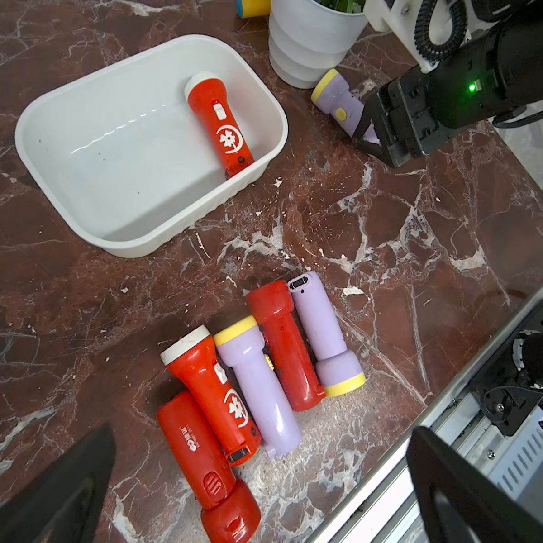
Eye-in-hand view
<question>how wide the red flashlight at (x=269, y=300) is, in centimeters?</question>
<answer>3.5 cm</answer>
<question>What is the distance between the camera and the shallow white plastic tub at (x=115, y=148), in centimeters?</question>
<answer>34.7 cm</answer>
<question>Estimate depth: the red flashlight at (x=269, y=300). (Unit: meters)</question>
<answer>0.304 m</answer>
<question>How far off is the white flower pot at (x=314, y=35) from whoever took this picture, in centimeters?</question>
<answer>35.5 cm</answer>
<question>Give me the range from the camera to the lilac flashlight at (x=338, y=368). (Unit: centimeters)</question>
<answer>30.0 cm</answer>
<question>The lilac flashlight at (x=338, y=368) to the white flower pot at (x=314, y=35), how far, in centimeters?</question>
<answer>35.3 cm</answer>
